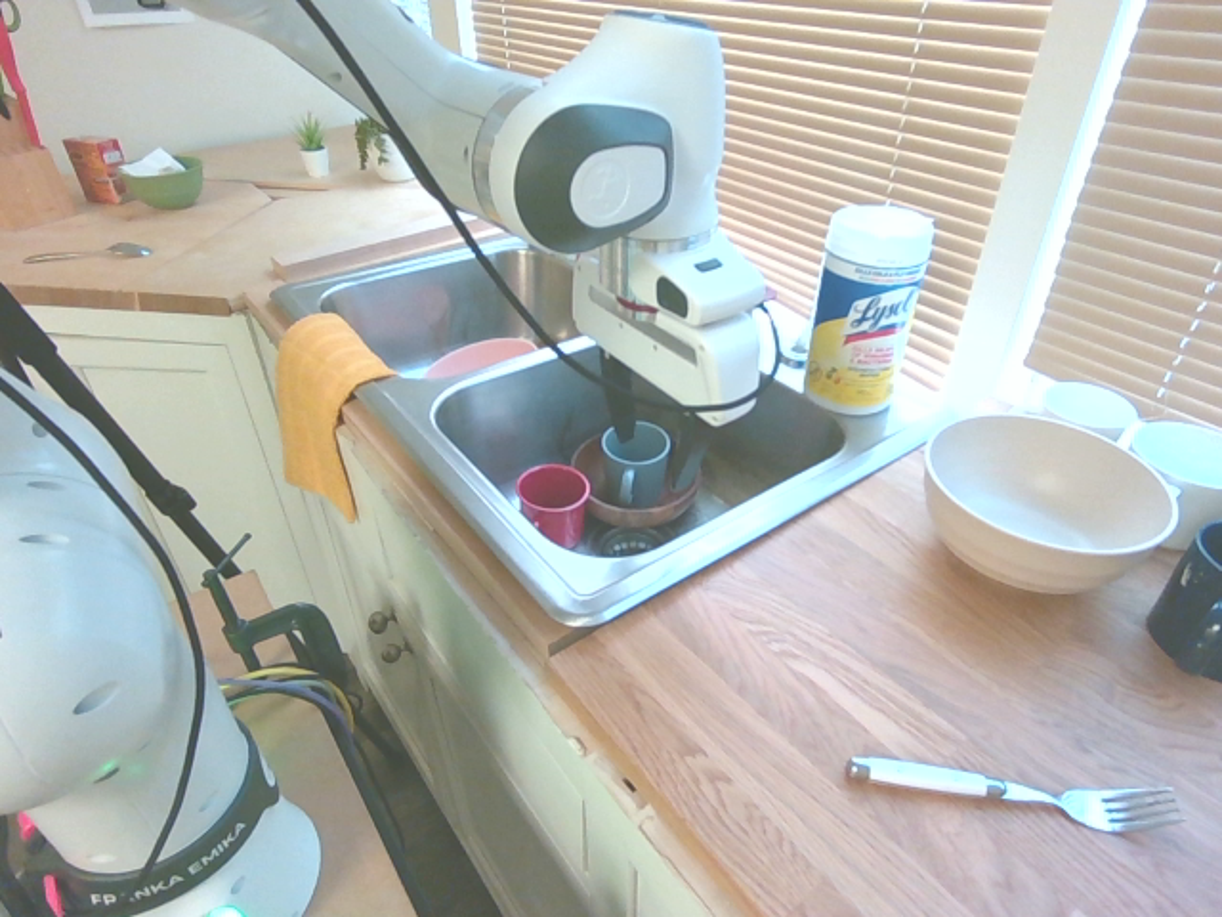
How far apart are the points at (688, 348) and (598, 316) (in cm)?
11.5
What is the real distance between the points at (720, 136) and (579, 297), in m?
0.198
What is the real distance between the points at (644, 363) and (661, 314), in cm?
6.8
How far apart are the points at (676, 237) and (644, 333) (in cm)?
9.2
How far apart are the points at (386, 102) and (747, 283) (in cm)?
25.4
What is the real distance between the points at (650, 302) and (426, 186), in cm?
17.3
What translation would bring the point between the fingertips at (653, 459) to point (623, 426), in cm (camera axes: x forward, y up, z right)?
1.5, 3.0, -2.7
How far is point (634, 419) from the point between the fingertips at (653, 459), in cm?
4.5
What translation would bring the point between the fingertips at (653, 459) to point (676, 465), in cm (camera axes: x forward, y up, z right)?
-5.0, -0.5, 1.6
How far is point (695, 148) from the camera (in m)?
0.475
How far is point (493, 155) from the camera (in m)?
0.433
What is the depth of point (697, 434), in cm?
59.5
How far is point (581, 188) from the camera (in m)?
0.422
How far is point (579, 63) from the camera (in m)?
0.439
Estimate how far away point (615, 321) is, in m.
0.608
